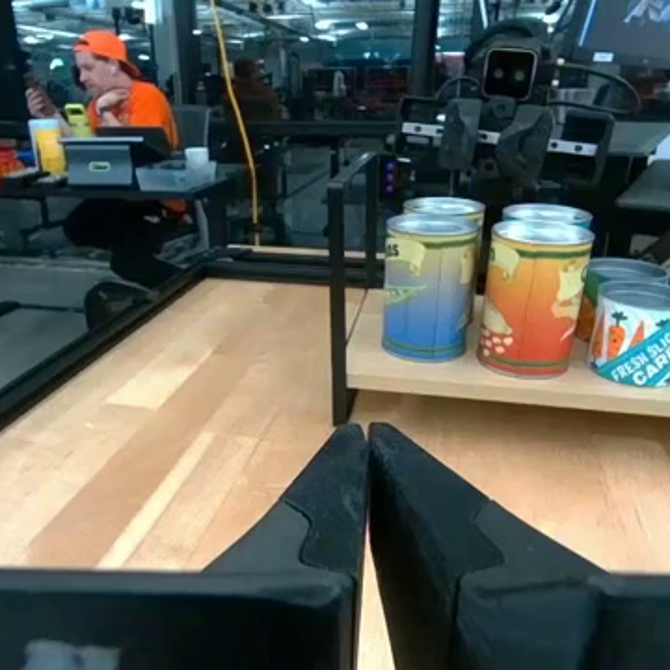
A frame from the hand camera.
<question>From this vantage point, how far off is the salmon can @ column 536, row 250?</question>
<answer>40.4 cm</answer>
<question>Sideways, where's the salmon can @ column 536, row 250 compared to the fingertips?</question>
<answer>14.5 cm right</answer>
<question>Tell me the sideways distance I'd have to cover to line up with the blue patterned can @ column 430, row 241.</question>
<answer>7.6 cm right</answer>
